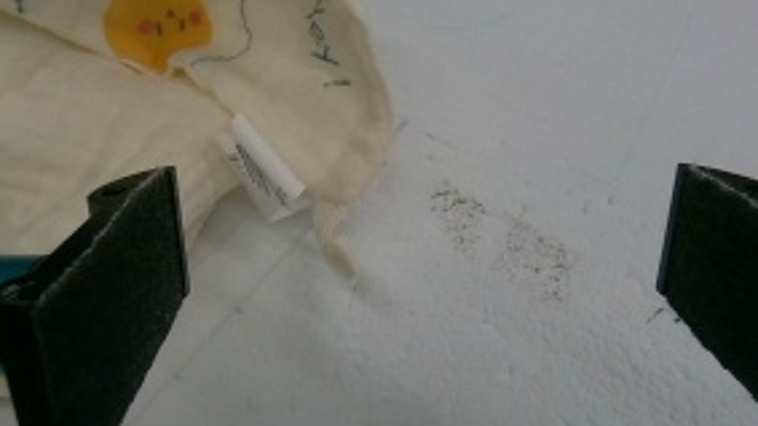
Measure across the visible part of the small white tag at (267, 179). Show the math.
Physical size ≈ 3.1 cm
Endpoints: (231, 134), (293, 212)
Apparent size = √((293 − 231)² + (212 − 134)²) = 100 px
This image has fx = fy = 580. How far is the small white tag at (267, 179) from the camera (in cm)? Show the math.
Distance = focal length × physical size / apparent size = 580 × 3.1 / 100 = 18.0 cm
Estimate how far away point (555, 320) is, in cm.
16.3
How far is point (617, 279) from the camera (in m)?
0.17
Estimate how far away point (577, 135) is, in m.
0.21
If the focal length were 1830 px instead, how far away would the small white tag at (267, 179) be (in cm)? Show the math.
Distance = focal length × physical size / apparent size = 1830 × 3.1 / 100 = 56.7 cm
